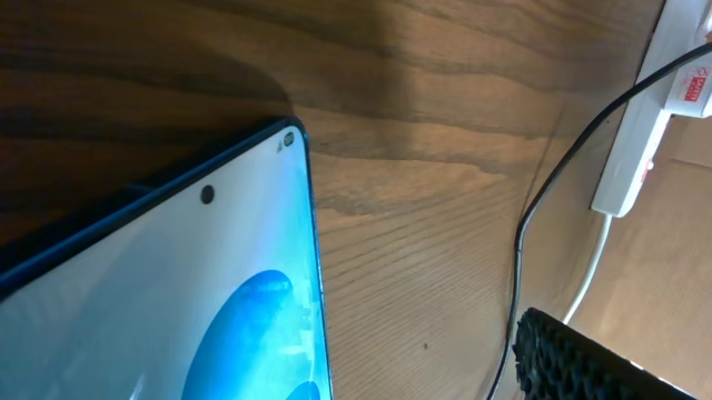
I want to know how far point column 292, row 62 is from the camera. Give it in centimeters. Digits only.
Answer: 9.0
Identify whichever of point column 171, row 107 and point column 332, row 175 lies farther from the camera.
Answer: point column 332, row 175
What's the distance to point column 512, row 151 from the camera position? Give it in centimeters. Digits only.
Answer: 19.2
